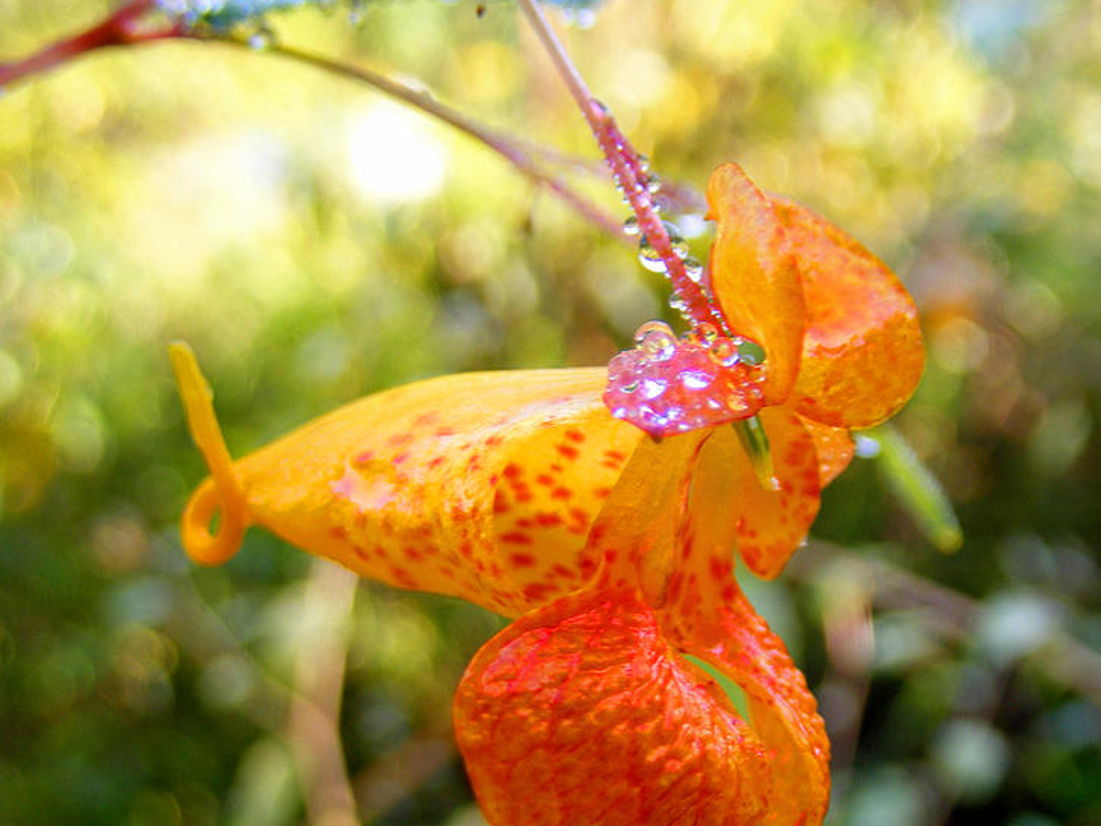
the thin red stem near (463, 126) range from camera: 2.3 in
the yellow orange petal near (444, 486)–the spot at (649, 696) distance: 0.4 in
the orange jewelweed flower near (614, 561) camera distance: 2.2 in
